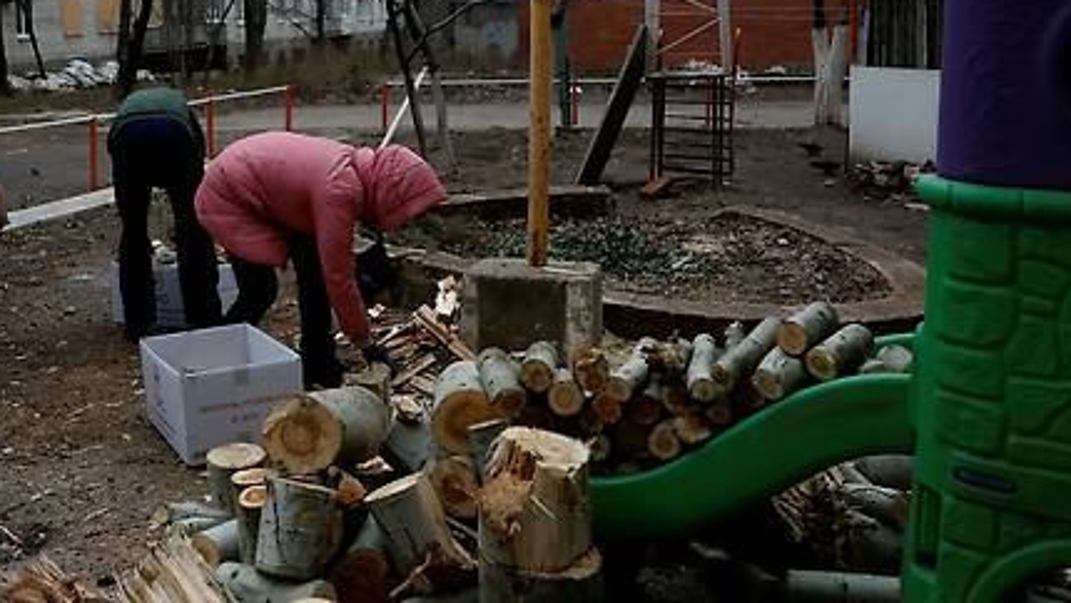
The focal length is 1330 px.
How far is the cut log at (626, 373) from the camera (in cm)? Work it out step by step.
Edges: (607, 395), (649, 354)
True size: about 16.3 cm
Size in the image = sqrt((649 - 607)^2 + (395 - 354)^2) = 59 px
Depth = focal length * true size / size in the image = 1330 * 16.3 / 59 = 367.4 cm
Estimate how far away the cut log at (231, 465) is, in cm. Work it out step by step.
Edges: (231, 442), (231, 512)
True size: about 22.7 cm
Size in the image = 512 - 442 = 70 px
Depth = focal length * true size / size in the image = 1330 * 22.7 / 70 = 431.3 cm
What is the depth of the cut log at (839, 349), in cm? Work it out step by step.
Edges: (810, 376), (871, 331)
True size: about 20.4 cm
Size in the image = sqrt((871 - 810)^2 + (376 - 331)^2) = 76 px
Depth = focal length * true size / size in the image = 1330 * 20.4 / 76 = 357.0 cm
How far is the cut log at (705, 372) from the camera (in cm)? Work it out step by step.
Edges: (699, 334), (706, 402)
True size: about 18.7 cm
Size in the image = sqrt((706 - 699)^2 + (402 - 334)^2) = 68 px
Depth = focal length * true size / size in the image = 1330 * 18.7 / 68 = 365.8 cm
